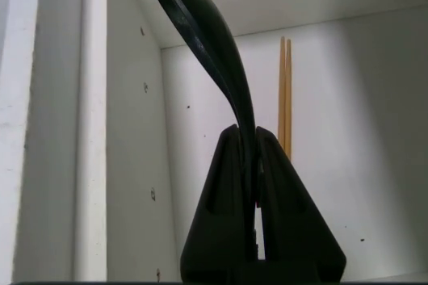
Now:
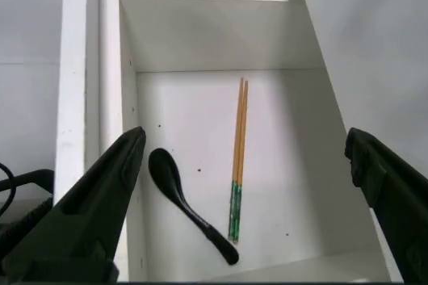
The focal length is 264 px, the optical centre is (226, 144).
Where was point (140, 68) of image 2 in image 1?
[163, 41]
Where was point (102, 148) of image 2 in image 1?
[74, 132]
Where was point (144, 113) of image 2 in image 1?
[170, 94]
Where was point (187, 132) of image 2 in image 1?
[221, 112]
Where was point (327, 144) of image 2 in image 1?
[418, 110]
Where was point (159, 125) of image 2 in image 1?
[188, 106]
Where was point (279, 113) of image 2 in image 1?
[342, 75]
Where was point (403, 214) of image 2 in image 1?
on the gripper
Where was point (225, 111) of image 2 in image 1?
[268, 81]
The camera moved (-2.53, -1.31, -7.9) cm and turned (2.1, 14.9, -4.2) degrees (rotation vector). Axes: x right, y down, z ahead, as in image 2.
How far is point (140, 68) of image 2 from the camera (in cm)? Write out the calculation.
Match in image 1: (163, 41)
Lens distortion: small
With the camera's turn undone = (163, 41) rotated by (-2.1, -14.9, 4.2) degrees = (94, 35)
Parallax in x = 94 - 140 = -46 px
Pixels from centre = 94 - 226 = -132 px
Depth = (focal length × move right - pixels from centre × move ahead) / parallax = (264 × (-2.53) - (-132) × (-7.9)) / (-46) = (-667.92 - 1042.8) / (-46) = -1710.72 / (-46) = 37.2 cm
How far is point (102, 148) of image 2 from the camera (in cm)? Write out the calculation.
Match in image 1: (74, 132)
Lens distortion: small
With the camera's turn undone = (74, 132) rotated by (-2.1, -14.9, 4.2) degrees = (-35, 124)
Parallax in x = -35 - 102 = -137 px
Pixels from centre = -35 - 226 = -261 px
Depth = (focal length × move right - pixels from centre × move ahead) / parallax = (264 × (-2.53) - (-261) × (-7.9)) / (-137) = (-667.92 - 2061.9) / (-137) = -2729.82 / (-137) = 19.9 cm
